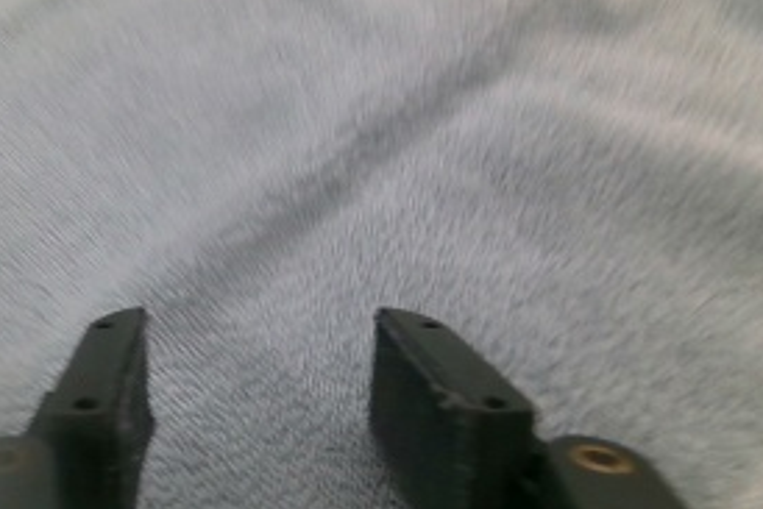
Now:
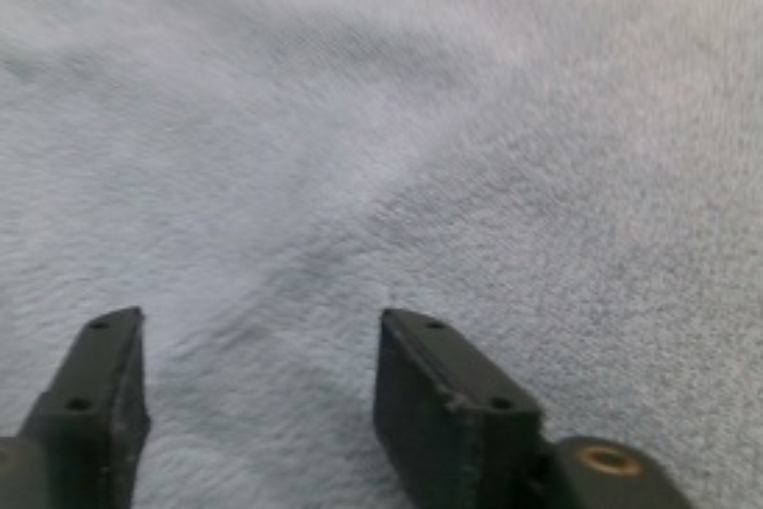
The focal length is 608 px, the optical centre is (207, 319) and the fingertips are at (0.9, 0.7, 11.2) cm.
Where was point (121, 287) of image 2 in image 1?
[111, 284]
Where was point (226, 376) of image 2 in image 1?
[228, 376]
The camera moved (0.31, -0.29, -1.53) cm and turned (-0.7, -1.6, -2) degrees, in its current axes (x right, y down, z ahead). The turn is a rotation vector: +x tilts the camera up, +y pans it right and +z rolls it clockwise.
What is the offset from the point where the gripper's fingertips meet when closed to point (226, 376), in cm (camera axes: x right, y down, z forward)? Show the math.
Same point in image 1: (228, 376)
Lens distortion: small
Without the rotation = (228, 376) rotated by (0.7, 1.6, 2) degrees = (243, 370)
Shift in x = 243 - 226 = 17 px
Pixels from centre = 243 - 207 = 36 px
Depth = (focal length · move right - pixels from centre · move ahead) / shift = (608 · 0.31 - 36 · (-1.53)) / 17 = (188.48 - (-55.08)) / 17 = 243.56 / 17 = 14.3 cm
Right of the camera = (x - centre x) · depth / focal length = (226 - 207) · 14.3 / 608 = 0.4 cm
Down from the camera = (y - centre y) · depth / focal length = (376 - 319) · 14.3 / 608 = 1.3 cm
Offset = (right, down, depth) - fingertips = (0.4, 1.3, 14.3) - (0.9, 0.7, 11.2) = (-0.5, 0.6, 3.1) cm
Would the fingertips close on that exact spot? no
